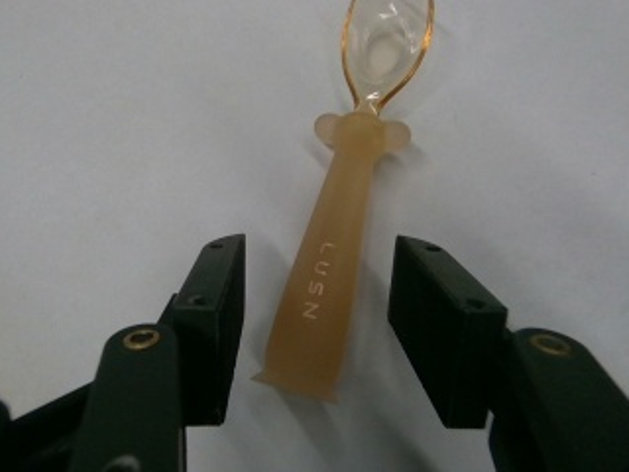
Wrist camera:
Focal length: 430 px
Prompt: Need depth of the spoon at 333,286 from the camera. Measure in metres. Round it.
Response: ~0.10m.

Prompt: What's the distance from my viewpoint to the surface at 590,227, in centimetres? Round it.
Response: ~12cm.

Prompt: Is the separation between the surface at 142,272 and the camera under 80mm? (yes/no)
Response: No.

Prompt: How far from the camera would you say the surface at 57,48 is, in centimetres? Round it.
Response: ~15cm.

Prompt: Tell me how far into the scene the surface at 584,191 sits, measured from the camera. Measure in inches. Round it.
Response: ~5in.

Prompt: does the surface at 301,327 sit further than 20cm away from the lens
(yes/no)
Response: No.

